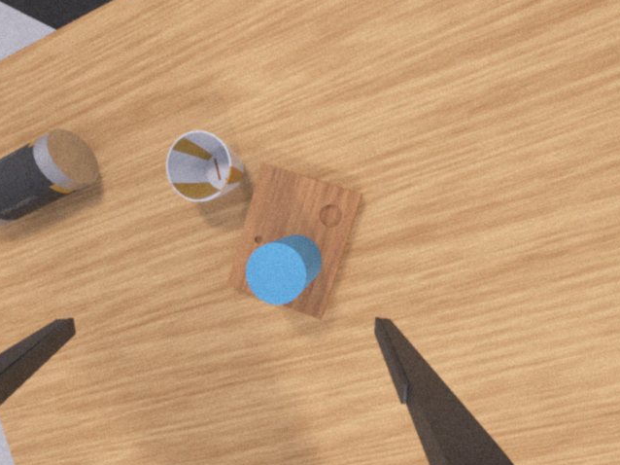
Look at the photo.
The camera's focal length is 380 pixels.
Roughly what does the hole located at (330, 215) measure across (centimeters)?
approximately 1.9 centimeters
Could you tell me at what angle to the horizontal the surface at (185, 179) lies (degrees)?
approximately 80 deg
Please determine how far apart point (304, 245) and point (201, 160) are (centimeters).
approximately 12.8 centimeters
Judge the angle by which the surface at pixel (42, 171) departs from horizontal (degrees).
approximately 23 deg
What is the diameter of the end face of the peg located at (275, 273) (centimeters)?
approximately 4.3 centimeters
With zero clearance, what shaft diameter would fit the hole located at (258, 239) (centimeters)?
approximately 0.7 centimeters
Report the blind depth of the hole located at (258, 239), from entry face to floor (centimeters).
approximately 0.4 centimeters
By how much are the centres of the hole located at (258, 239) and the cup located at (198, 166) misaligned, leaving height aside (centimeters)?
approximately 7.1 centimeters
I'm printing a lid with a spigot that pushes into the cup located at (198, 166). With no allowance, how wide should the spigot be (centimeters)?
approximately 5.2 centimeters
